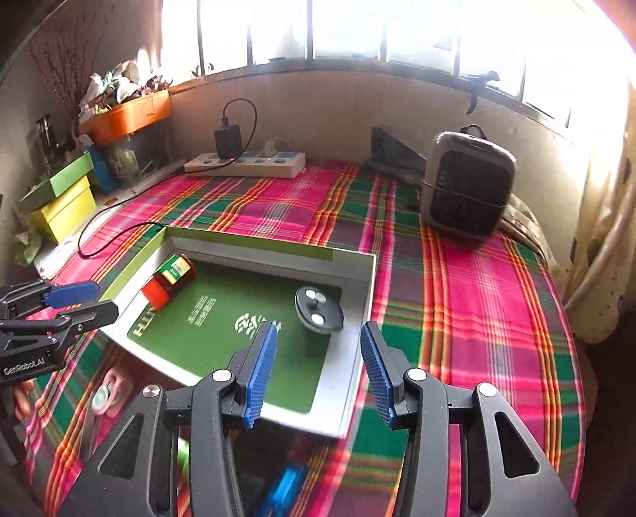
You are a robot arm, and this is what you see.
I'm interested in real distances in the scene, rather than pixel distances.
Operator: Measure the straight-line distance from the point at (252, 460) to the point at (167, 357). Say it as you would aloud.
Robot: eleven centimetres
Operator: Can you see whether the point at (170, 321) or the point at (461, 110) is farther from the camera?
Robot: the point at (461, 110)
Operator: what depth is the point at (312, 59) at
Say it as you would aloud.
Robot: thirty-four centimetres
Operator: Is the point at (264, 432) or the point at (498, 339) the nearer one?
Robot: the point at (264, 432)
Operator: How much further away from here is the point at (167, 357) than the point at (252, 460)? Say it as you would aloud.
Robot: five centimetres
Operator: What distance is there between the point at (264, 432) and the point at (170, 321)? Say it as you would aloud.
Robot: thirteen centimetres
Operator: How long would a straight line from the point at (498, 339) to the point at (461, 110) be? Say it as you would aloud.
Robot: thirty-nine centimetres
